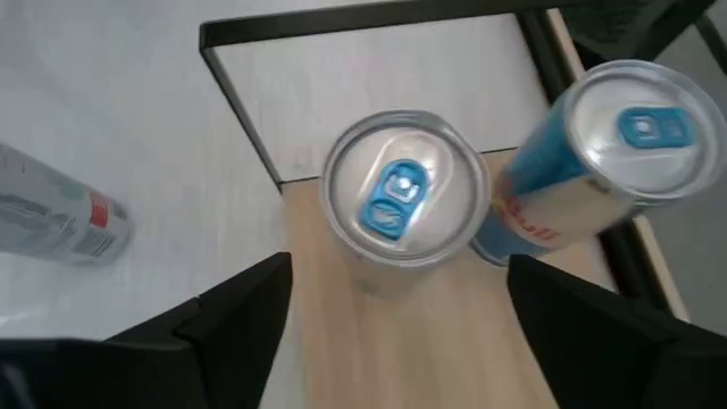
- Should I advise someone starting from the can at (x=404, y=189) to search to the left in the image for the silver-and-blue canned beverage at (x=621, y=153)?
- no
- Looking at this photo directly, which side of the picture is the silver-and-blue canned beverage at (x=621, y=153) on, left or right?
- right
